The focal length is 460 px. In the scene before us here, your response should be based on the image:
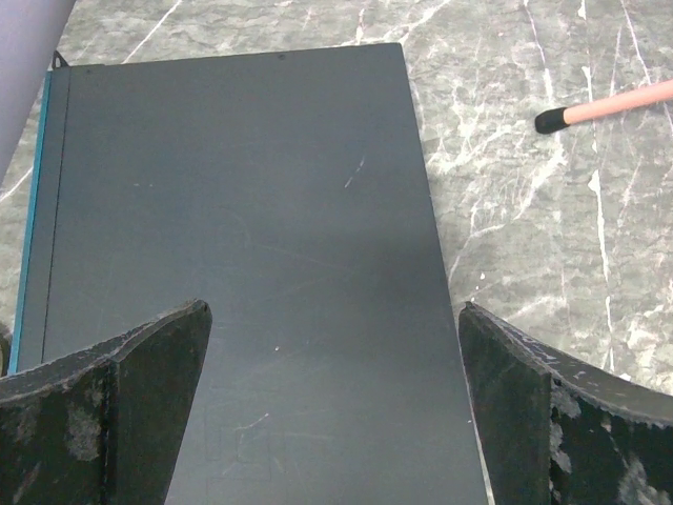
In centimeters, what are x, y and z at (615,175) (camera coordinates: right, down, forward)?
(24.5, -6.8, 38.8)

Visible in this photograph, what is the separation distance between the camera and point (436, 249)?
0.319m

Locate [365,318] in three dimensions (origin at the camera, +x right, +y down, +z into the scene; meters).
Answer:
(0.020, 0.044, 0.304)

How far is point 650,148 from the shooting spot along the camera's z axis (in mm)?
396

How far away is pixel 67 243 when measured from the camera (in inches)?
12.66

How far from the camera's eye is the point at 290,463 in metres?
0.275

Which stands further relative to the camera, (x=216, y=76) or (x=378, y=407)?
(x=216, y=76)

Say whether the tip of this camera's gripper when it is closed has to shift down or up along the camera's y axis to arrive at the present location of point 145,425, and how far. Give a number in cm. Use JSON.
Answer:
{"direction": "down", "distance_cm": 2.1}

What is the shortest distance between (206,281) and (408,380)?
5.91 inches

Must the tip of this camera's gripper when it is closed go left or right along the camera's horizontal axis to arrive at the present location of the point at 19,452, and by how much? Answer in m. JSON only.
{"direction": "left", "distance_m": 0.044}

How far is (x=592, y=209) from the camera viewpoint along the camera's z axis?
37.7 cm

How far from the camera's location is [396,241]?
321 millimetres

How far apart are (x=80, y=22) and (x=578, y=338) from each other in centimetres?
53.0

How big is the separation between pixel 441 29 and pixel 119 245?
35.2 cm

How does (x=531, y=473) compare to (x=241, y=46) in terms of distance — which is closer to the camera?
(x=531, y=473)

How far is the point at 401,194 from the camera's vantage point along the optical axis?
33.3 cm

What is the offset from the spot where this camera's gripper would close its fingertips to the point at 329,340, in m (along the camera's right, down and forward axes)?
(-0.003, 0.039, 0.150)

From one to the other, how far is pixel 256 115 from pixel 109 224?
0.441 ft

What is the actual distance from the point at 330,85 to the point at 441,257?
0.539ft

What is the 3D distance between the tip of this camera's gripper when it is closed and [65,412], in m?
0.086

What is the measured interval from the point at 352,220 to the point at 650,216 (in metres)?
0.260

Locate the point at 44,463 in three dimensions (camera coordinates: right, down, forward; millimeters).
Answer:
(-45, 33, 71)

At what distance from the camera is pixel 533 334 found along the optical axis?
0.343m

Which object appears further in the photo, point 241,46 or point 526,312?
point 241,46

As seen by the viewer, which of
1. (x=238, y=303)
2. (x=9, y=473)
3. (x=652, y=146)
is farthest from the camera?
(x=652, y=146)

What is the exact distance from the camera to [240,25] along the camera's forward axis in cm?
44.1

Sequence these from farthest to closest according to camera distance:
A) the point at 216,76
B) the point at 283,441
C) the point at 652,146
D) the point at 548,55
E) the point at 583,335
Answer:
the point at 548,55
the point at 652,146
the point at 216,76
the point at 583,335
the point at 283,441
